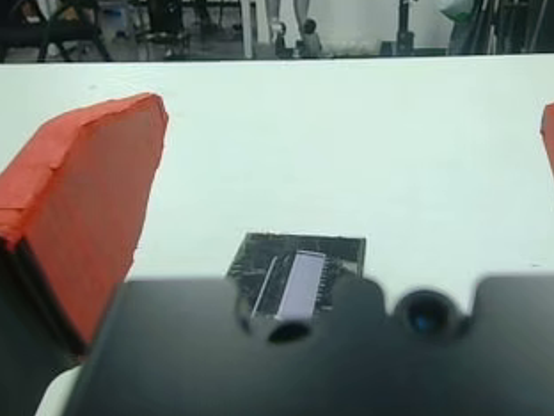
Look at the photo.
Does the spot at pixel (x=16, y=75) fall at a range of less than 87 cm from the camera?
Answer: Yes.
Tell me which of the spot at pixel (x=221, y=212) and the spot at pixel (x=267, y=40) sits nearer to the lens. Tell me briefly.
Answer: The spot at pixel (x=221, y=212) is the nearer one.
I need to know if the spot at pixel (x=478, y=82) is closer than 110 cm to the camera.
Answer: Yes.
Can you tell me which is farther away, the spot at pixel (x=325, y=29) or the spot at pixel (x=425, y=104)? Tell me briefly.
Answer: Looks like the spot at pixel (x=325, y=29).
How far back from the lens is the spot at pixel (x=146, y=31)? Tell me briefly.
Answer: Somewhere near 356.0 cm.
